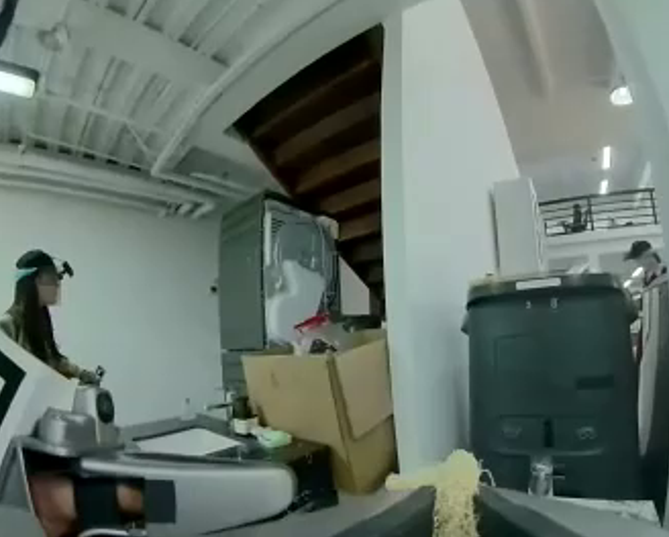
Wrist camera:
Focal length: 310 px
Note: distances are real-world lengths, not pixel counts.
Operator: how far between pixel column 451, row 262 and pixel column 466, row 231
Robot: About 0.285 meters
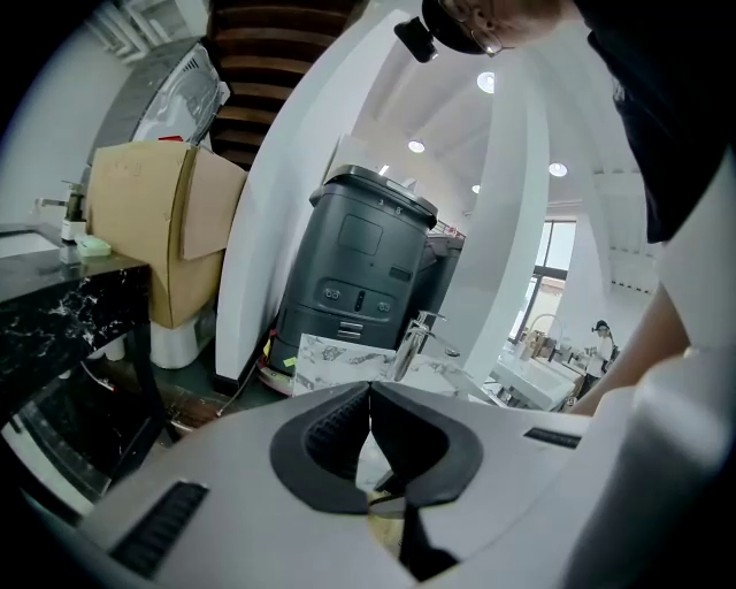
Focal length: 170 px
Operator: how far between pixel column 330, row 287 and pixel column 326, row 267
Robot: About 0.076 meters
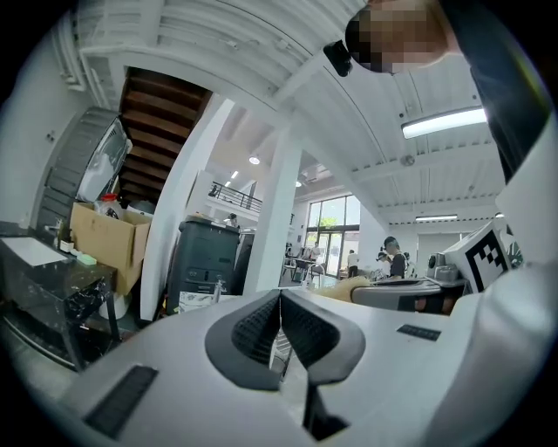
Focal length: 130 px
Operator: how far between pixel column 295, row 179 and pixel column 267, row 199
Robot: About 0.339 meters
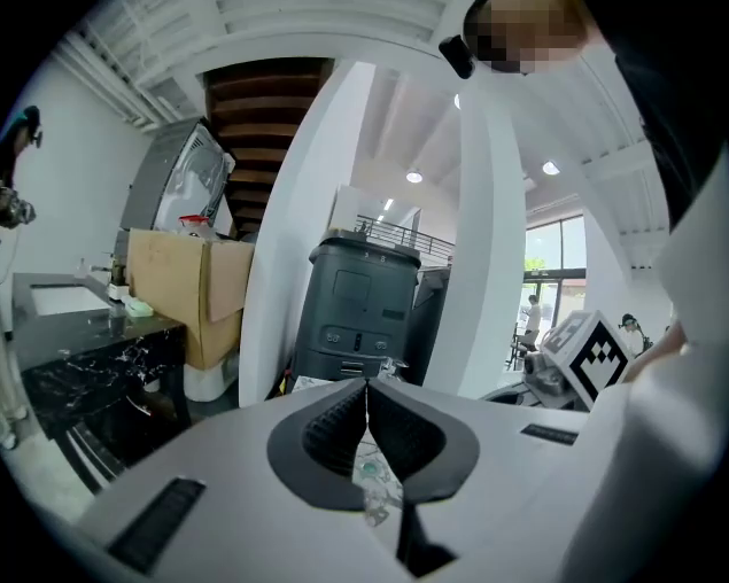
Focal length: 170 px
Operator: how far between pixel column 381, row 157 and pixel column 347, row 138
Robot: About 3.589 meters
